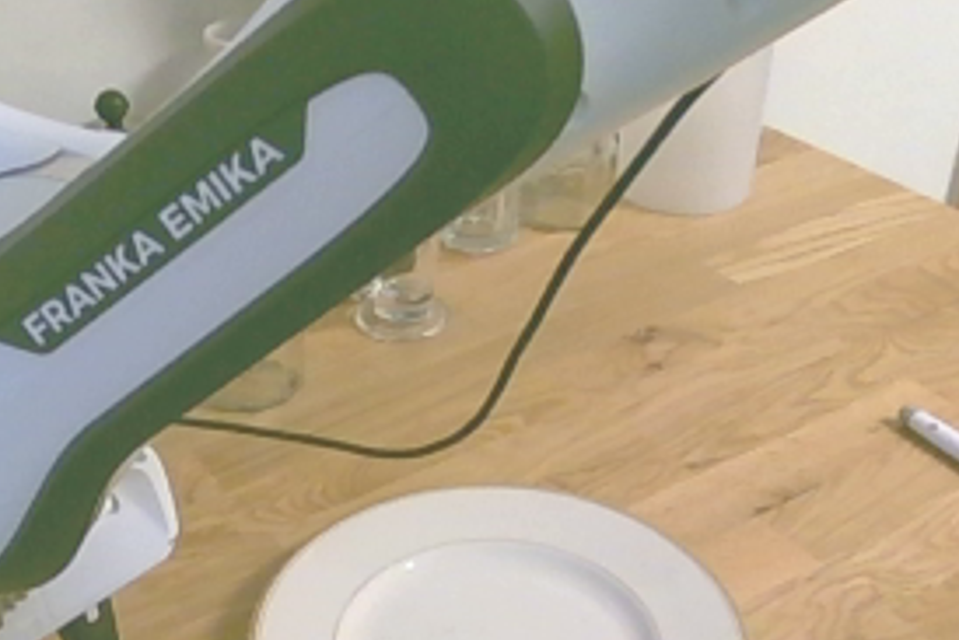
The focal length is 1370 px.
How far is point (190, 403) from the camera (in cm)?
34.7
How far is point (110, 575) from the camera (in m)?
0.603
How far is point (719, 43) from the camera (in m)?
0.322
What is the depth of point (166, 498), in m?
0.607
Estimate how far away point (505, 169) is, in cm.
31.0
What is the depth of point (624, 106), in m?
0.323
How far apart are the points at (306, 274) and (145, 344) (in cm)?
4.5
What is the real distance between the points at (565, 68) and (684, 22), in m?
0.033
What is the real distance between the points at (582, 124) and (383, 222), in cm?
5.2
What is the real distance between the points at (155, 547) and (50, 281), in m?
0.297
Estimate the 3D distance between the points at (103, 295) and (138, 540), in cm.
29.0
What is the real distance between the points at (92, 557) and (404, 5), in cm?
35.4
